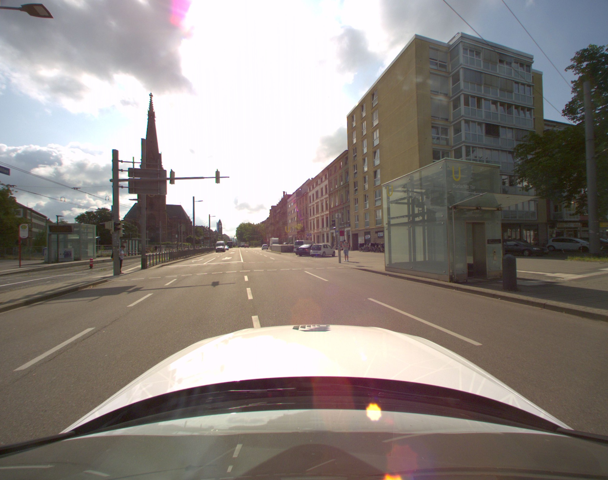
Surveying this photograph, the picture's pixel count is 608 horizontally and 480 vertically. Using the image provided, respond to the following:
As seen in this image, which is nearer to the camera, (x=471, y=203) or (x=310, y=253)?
(x=471, y=203)

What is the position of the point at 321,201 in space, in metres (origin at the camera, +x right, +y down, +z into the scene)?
(3.12, -8.25, 51.71)

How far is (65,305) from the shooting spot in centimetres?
621

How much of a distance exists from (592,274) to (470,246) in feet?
15.0

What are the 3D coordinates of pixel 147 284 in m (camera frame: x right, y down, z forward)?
(-6.31, 1.79, 8.92)

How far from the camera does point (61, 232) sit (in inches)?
1019

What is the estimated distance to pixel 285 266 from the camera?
45.5ft

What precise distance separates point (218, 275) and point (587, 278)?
1447 centimetres

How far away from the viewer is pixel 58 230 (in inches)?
1015

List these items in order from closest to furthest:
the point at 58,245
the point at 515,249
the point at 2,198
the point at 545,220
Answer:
the point at 515,249 → the point at 58,245 → the point at 545,220 → the point at 2,198

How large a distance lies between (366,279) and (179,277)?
8462 mm

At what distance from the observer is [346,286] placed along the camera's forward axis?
7.73m

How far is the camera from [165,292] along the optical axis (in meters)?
7.42

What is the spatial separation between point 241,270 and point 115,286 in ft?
17.3

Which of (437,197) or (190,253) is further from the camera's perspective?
(190,253)

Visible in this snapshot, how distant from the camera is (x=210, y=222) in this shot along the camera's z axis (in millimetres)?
54923

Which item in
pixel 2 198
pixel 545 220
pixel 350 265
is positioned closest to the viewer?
pixel 350 265

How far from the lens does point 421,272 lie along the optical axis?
914cm

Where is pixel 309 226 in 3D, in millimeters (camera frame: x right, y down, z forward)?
(454, -3207, 61112)

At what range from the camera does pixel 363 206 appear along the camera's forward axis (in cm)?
3485

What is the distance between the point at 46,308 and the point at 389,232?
12049 mm

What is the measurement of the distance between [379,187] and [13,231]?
320 feet

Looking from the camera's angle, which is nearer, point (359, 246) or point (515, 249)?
point (515, 249)
